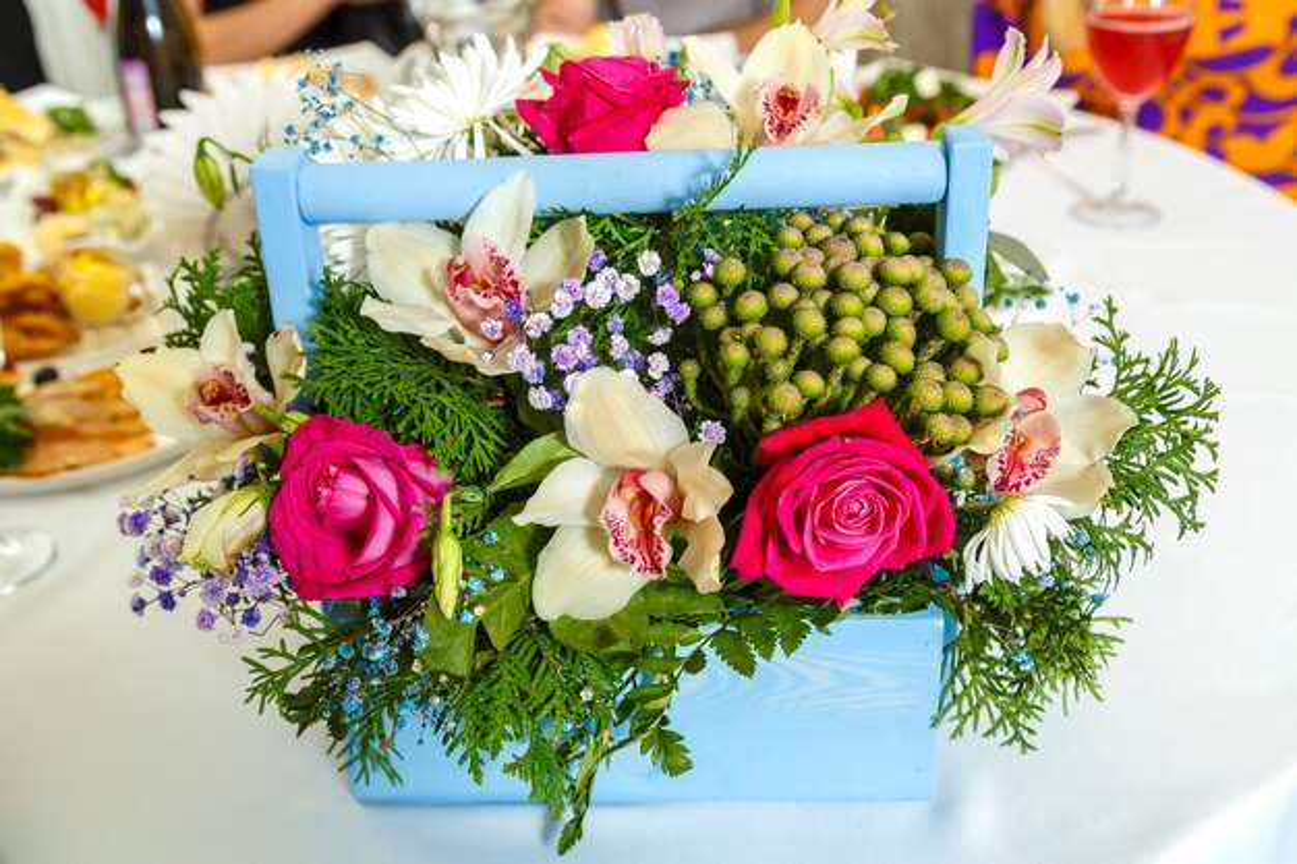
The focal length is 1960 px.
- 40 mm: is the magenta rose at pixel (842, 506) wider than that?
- yes
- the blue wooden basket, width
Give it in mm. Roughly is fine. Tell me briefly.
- Around 275 mm, I'd say.
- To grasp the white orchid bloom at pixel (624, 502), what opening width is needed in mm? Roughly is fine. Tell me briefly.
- roughly 83 mm
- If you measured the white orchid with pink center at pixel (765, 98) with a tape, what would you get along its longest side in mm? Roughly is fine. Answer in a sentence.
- I make the white orchid with pink center at pixel (765, 98) about 98 mm.
